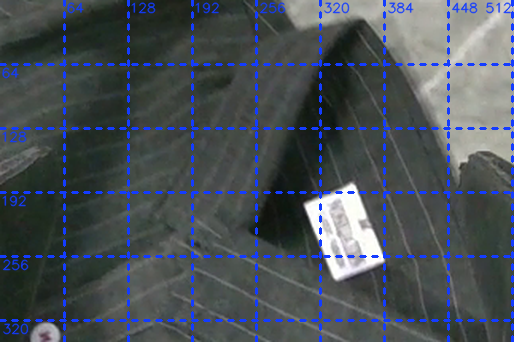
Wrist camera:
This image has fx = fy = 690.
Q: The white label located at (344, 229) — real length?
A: 3.3 centimetres end to end.
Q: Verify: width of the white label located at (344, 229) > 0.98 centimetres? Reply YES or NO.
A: YES
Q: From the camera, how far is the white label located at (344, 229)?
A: The depth is 26.8 centimetres.
